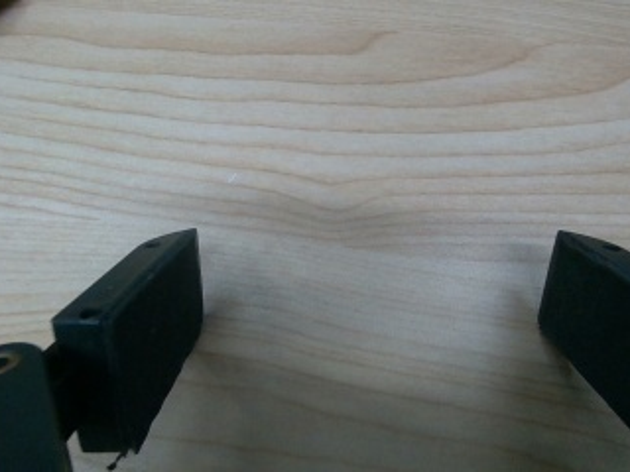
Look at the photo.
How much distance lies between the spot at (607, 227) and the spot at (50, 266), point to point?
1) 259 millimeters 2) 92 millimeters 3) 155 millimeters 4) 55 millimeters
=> 3
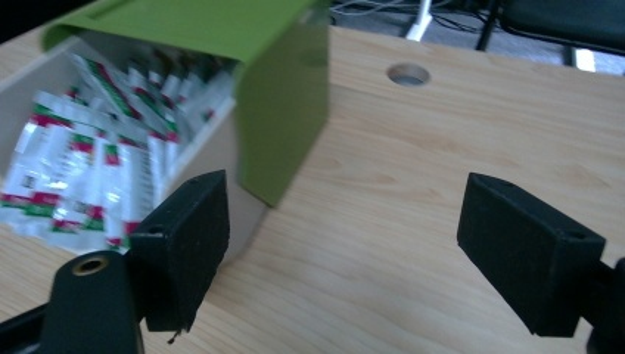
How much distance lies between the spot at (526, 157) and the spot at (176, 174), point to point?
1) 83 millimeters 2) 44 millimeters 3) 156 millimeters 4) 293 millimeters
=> 4
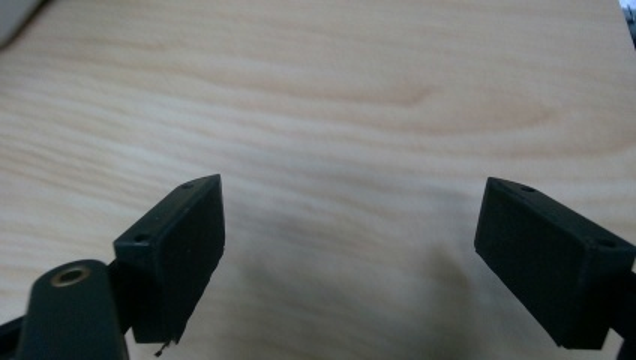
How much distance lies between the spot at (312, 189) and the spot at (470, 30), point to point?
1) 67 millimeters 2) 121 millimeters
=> 2
